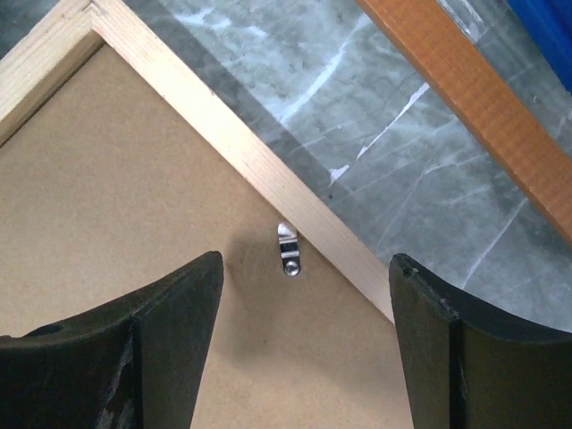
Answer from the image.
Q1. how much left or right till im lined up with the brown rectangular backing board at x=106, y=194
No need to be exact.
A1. Left: 8 centimetres

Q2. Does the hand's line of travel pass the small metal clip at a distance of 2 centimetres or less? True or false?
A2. True

